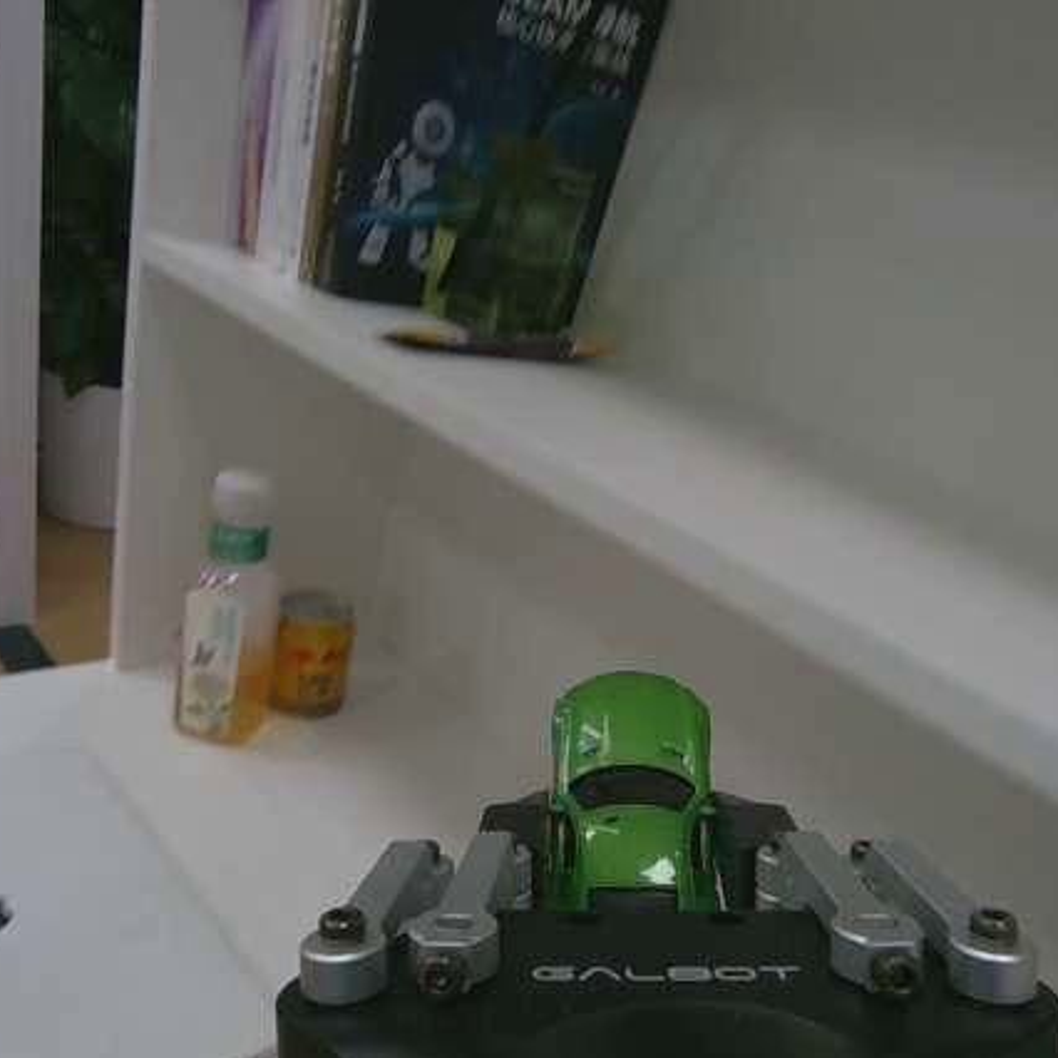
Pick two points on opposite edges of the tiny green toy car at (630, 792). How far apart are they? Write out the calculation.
Real size ~ 3.4 cm
Edges: (552, 792), (711, 792)
Apparent size = 711 - 552 = 159 px
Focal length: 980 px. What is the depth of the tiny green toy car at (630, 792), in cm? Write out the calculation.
Distance from the camera = focal length * real size / apparent size = 980 * 3.4 / 159 = 21.0 cm
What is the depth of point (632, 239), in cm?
63.9
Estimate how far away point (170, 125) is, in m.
0.593
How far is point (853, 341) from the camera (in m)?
0.531
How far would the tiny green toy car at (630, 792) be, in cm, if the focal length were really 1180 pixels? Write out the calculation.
Distance from the camera = focal length * real size / apparent size = 1180 * 3.4 / 159 = 25.2 cm
